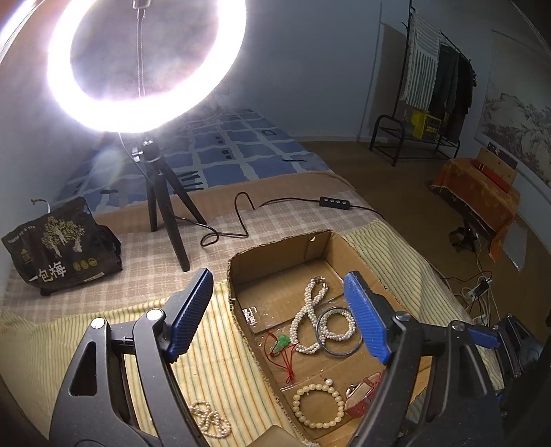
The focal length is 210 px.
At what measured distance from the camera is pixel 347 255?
29.0 centimetres

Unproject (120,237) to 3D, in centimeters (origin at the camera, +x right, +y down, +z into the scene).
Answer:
(-31.2, 4.0, 34.1)

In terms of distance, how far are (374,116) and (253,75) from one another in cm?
128.5

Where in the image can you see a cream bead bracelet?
[318,405]

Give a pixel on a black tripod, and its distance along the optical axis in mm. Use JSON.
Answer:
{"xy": [165, 205], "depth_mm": 279}

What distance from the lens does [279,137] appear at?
87.0 cm

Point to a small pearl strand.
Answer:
(210, 417)

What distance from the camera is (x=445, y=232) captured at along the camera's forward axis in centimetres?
94.3

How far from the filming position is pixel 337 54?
132.3cm

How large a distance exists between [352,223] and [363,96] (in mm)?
1821

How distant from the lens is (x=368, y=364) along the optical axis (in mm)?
203

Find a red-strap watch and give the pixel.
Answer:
(361, 395)

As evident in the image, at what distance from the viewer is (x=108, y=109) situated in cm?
16.9

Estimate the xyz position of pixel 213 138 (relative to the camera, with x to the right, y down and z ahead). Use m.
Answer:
(-0.264, -0.334, 0.822)

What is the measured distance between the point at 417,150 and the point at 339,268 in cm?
245.6

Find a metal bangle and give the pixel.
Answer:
(344, 352)

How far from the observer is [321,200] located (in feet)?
1.52

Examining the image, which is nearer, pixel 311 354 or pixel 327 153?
pixel 311 354

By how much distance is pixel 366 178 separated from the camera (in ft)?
4.38

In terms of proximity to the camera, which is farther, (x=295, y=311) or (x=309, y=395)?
(x=295, y=311)

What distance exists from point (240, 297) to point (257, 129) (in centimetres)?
87.1

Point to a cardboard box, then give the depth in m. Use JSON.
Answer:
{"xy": [248, 260], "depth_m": 0.274}
